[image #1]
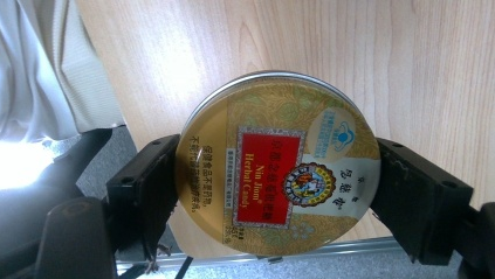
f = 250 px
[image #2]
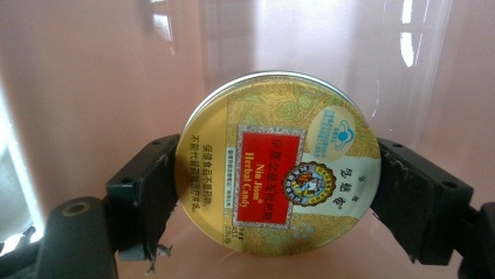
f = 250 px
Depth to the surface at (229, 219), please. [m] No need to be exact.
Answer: Approximately 0.09 meters.
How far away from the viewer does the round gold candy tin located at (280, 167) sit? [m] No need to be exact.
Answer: 0.08 meters.
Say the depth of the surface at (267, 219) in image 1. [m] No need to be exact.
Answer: It's roughly 0.09 meters from the lens.
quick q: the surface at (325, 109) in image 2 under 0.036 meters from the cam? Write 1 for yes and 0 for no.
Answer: 0
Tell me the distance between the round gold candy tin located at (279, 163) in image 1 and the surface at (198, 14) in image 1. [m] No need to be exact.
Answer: It's about 0.17 meters.
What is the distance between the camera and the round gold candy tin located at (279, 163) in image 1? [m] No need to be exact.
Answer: 0.08 meters or so.
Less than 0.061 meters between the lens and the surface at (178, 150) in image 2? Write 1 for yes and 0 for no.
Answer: 0
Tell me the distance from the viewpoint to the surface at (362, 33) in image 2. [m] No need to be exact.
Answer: About 0.15 meters.
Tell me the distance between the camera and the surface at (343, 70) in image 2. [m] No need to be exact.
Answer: Close to 0.16 meters.
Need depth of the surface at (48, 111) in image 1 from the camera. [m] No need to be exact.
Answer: Around 0.29 meters.
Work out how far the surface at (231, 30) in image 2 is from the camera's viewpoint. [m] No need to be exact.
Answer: Estimated at 0.16 meters.
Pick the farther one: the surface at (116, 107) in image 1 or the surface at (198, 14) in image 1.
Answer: The farther one is the surface at (116, 107) in image 1.
